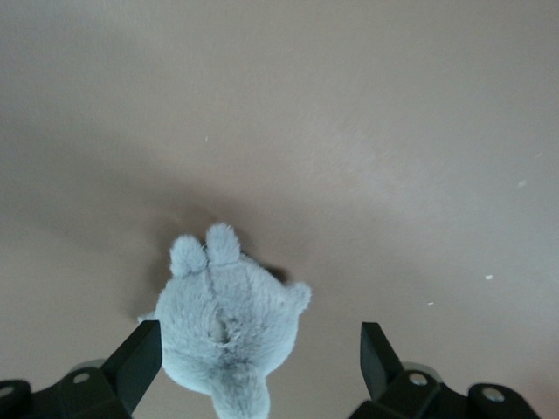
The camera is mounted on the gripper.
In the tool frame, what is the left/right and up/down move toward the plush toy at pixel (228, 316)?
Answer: left: 1.9 centimeters and up: 0.3 centimeters
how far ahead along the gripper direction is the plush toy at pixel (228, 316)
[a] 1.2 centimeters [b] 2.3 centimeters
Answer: b
